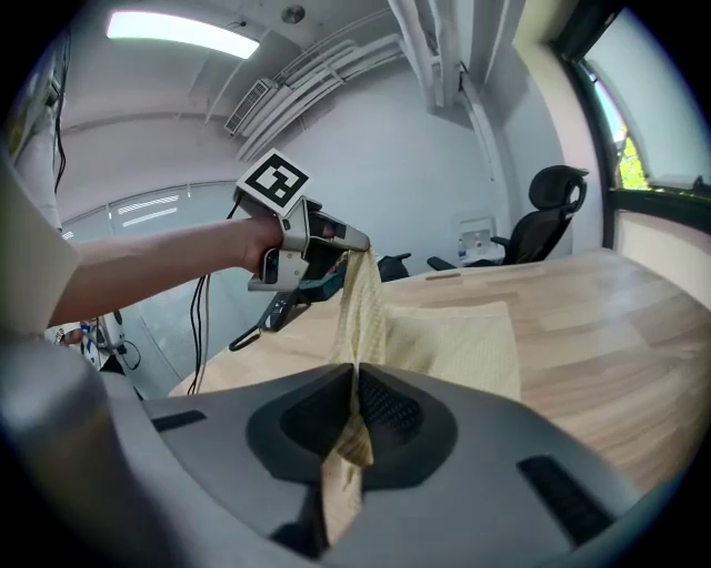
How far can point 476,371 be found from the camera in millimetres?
189

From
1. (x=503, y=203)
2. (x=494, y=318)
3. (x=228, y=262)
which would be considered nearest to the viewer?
(x=228, y=262)

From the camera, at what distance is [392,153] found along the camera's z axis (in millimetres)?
1603

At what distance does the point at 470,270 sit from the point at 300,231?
22.21 inches

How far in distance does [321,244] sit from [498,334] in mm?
325

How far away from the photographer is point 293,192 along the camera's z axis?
0.528ft

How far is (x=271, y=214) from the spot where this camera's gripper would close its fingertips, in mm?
173

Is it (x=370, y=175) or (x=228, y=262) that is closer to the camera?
(x=228, y=262)

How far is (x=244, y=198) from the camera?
165 mm

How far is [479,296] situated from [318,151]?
258.4cm

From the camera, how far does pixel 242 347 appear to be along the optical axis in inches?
18.71

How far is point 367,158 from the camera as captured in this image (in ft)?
5.721

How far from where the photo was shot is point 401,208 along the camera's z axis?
1801mm

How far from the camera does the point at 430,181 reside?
1.551 m

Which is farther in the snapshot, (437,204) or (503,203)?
(437,204)

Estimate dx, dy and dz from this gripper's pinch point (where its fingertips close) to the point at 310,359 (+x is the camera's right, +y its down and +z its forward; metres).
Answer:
(-0.092, 0.123, 0.239)

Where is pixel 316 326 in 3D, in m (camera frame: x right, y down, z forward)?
(-0.117, 0.139, 0.489)

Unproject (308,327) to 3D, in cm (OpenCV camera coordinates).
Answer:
(-14.4, 14.5, 49.7)

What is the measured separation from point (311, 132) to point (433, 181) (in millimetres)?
1844

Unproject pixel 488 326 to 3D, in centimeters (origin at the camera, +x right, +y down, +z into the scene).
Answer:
(24.7, 8.5, 25.6)

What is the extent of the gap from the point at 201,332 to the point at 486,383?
2689 millimetres

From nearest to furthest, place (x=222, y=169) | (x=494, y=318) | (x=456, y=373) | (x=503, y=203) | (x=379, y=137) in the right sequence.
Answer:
(x=456, y=373) → (x=494, y=318) → (x=503, y=203) → (x=379, y=137) → (x=222, y=169)

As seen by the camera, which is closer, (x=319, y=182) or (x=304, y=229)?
(x=304, y=229)

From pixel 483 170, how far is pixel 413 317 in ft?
6.203

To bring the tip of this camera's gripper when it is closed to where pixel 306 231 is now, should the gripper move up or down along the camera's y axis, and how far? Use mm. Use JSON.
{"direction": "up", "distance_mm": 107}

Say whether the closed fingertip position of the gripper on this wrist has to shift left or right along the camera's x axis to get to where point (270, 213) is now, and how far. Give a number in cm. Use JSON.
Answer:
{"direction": "left", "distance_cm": 9.2}

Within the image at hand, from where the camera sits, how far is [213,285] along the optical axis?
6.177 ft
